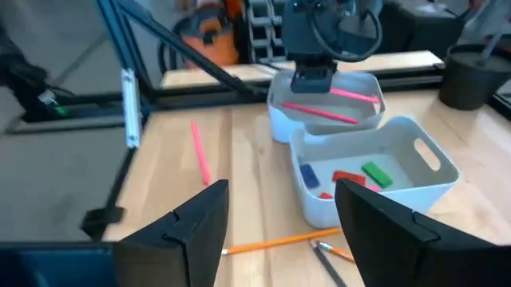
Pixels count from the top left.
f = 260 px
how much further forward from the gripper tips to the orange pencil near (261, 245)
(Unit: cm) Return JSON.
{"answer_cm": 17.6}
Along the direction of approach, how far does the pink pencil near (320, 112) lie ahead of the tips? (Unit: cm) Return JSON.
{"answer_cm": 42.4}
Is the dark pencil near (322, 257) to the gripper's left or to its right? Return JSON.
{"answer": "right"}
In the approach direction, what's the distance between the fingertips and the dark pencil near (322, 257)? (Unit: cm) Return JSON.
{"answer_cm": 15.8}
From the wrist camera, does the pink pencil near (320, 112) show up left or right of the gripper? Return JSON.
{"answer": "right"}
